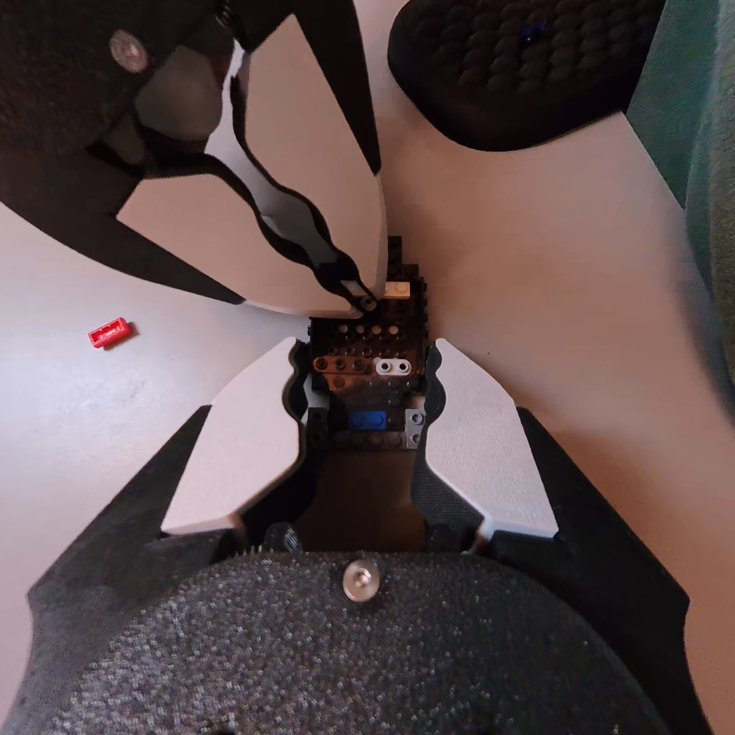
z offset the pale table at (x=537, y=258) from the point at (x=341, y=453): 2.8 centimeters
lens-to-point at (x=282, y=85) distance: 7.6 centimeters
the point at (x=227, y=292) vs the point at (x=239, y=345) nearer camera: The point at (x=227, y=292)
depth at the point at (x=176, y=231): 8.7 centimeters
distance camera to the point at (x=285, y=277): 10.9 centimeters
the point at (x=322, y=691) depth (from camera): 3.8 centimeters
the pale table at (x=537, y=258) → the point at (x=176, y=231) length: 16.3 centimeters
